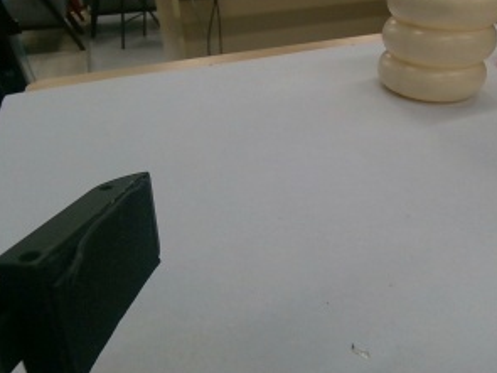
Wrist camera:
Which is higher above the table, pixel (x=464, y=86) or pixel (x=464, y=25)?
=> Pixel (x=464, y=25)
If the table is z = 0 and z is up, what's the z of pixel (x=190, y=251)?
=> About 0.0 cm
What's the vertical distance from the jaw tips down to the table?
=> About 7.3 cm
